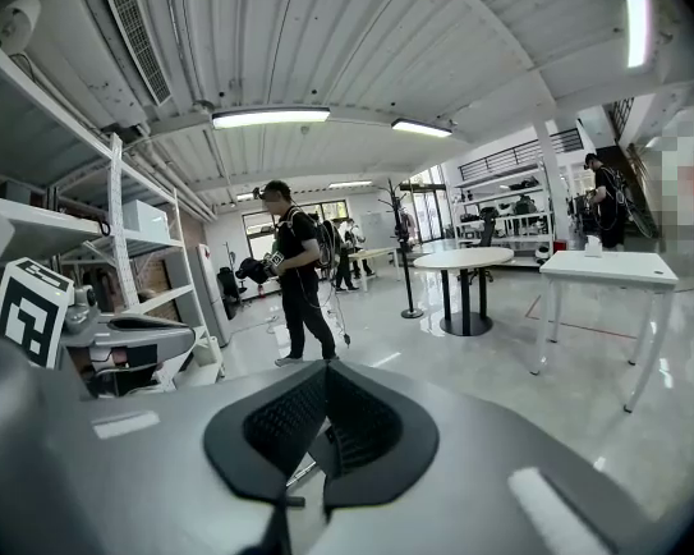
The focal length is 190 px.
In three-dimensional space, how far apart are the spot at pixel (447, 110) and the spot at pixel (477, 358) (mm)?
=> roughly 3295 mm
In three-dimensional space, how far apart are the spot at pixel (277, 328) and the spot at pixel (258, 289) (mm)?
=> roughly 2667 mm
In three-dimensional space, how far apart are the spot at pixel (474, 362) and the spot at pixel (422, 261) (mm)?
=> roughly 1013 mm
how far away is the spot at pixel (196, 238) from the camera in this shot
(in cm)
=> Roughly 377.4 cm from the viewpoint.
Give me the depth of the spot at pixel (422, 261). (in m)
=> The depth is 1.856 m.
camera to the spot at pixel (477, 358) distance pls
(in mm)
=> The spot at pixel (477, 358) sits about 1331 mm away.
